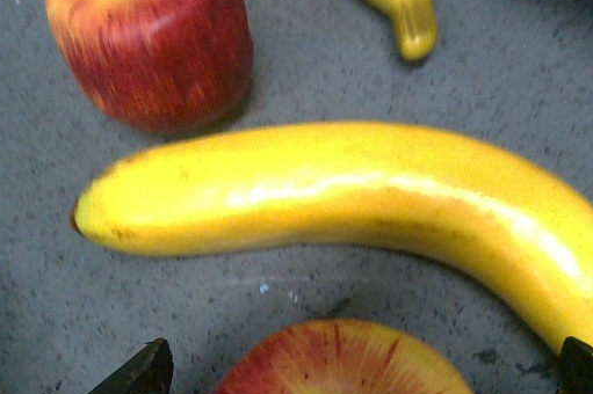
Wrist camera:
1. Which way is the long banana at 384,195 from the hand, and how far along each of the hand's axes? I need it in m. A rough figure will do.
0.01 m to the right, then 0.01 m up, then 0.05 m forward
